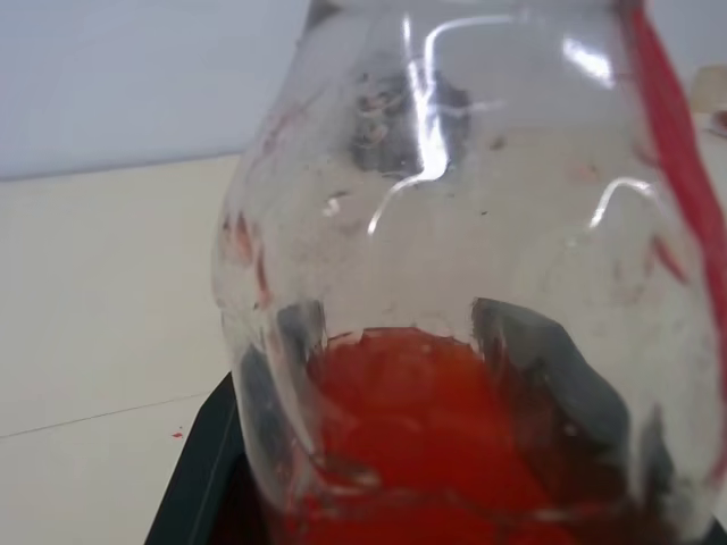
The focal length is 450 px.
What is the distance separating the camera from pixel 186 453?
0.204 ft

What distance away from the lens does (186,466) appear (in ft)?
0.198

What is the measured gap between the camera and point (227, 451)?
0.063 meters
